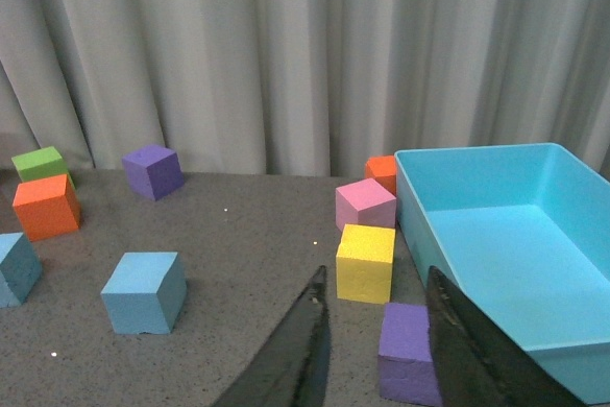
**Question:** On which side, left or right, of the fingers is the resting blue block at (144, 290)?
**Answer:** left

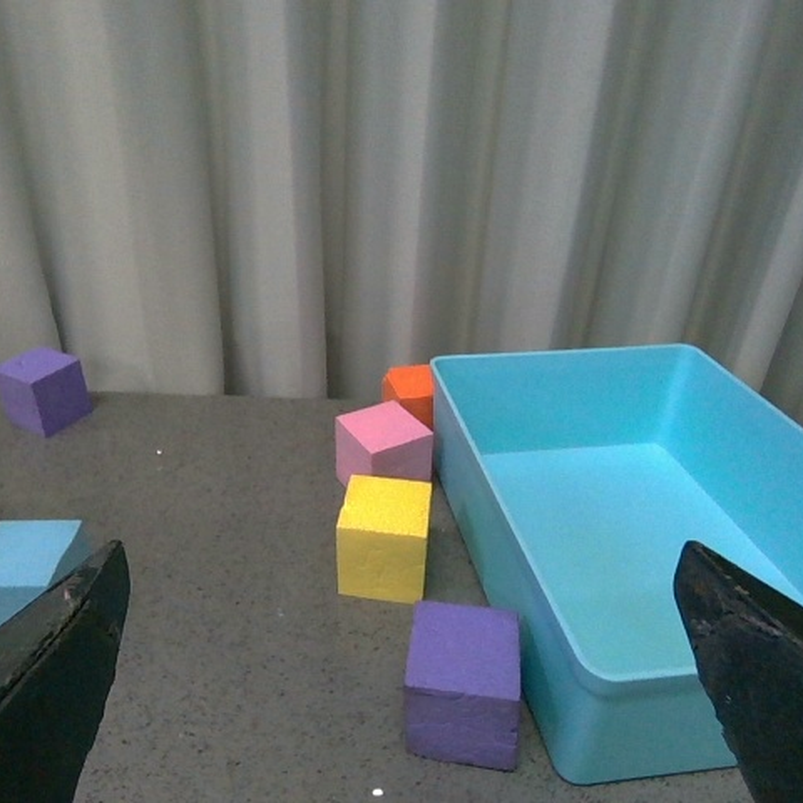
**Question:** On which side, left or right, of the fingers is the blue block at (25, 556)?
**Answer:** left

